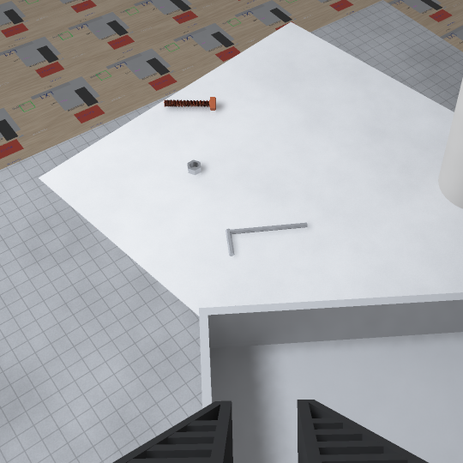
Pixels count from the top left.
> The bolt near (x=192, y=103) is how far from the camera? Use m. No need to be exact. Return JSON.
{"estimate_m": 0.49}
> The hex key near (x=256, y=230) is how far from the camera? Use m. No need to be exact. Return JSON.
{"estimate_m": 0.42}
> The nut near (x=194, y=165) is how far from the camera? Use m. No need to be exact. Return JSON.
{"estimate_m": 0.45}
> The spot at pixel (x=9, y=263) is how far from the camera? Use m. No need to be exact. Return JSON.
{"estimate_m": 0.40}
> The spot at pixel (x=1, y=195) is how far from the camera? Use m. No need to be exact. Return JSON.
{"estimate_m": 0.43}
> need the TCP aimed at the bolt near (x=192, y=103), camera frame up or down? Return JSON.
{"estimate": "up"}
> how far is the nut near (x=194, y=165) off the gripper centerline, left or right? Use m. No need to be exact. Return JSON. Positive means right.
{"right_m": -0.05}
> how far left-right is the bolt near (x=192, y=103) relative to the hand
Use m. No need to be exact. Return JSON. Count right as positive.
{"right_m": -0.05}
